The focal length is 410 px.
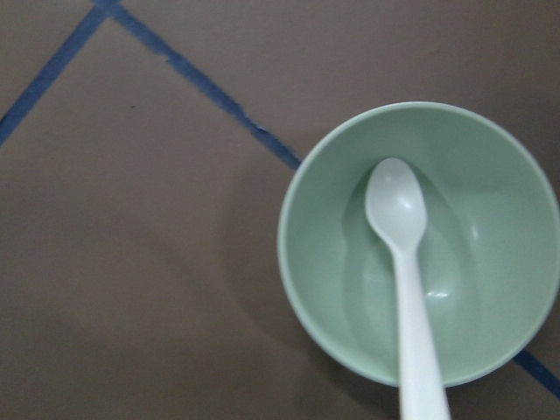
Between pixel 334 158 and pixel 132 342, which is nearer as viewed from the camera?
pixel 334 158

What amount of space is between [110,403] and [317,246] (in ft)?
0.505

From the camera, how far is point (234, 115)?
238mm

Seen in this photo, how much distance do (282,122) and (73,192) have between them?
0.128 meters

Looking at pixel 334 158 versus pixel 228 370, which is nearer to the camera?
pixel 334 158

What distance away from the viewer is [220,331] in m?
0.240

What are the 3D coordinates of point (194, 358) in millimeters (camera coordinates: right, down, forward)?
(-51, 86, 240)

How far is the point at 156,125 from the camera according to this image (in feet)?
0.779

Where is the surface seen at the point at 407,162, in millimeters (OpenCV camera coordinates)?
(69, -27, 223)

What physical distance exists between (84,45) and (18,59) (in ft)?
0.127

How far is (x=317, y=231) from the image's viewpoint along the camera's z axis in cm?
21.7

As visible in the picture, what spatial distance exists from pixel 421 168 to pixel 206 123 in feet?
0.408

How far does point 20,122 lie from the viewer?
9.27 inches

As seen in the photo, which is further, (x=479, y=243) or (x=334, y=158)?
(x=479, y=243)

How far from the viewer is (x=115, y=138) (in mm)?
237

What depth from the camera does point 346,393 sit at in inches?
9.58

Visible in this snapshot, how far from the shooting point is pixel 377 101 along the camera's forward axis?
9.46 inches

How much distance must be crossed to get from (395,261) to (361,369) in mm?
58

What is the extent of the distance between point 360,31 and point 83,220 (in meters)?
0.197

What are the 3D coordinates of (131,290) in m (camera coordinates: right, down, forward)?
(-0.087, 0.046, 0.239)

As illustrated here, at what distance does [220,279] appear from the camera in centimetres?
24.0
